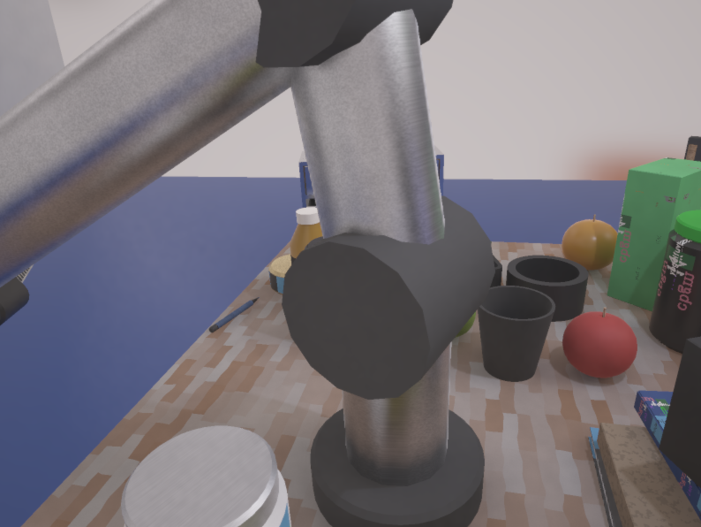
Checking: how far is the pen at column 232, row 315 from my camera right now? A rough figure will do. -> 651 mm
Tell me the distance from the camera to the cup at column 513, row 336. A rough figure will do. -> 478 mm
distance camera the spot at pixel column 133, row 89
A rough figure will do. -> 259 mm
